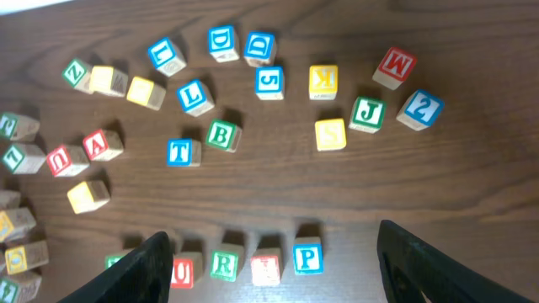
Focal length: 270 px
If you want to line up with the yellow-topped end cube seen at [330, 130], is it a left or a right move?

right

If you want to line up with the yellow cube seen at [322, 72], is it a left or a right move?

right

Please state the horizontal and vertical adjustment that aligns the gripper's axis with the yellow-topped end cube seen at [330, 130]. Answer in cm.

6.6 centimetres right / 3.0 centimetres down

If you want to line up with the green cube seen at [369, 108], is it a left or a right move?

right

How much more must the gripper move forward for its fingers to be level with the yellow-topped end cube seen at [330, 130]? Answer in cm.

20.3 centimetres

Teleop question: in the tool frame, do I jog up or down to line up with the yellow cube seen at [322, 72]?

up

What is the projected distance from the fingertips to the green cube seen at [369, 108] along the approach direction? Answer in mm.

207 millimetres

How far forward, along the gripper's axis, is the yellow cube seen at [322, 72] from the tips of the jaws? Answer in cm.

23.4 centimetres

